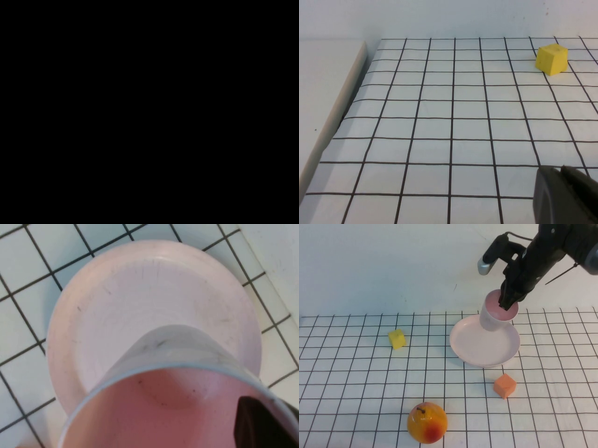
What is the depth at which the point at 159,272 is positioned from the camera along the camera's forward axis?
29.5cm

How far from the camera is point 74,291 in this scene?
0.278 metres

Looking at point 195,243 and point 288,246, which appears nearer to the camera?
point 288,246

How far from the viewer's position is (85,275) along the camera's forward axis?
0.280m

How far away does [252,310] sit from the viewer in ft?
0.996

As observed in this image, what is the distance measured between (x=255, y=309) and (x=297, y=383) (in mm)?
95

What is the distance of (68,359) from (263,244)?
0.753 ft

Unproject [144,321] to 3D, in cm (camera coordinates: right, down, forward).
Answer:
(-0.1, -1.9, 29.2)

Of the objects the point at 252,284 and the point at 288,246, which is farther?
the point at 252,284

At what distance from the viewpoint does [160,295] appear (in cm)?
29.6

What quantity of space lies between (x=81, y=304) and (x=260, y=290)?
0.195 meters

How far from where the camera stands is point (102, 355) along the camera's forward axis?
11.20 inches

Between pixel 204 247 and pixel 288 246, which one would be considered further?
pixel 204 247

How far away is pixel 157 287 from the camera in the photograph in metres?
0.296

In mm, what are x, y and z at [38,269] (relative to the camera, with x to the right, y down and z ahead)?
(-107, -69, 283)

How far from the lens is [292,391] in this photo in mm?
313

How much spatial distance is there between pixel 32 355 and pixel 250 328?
22.6 cm

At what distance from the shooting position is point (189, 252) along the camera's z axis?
0.960ft

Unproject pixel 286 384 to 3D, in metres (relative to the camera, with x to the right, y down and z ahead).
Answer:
(0.154, 0.050, 0.312)

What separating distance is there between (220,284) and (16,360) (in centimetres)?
22.1

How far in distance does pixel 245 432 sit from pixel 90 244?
0.819 ft
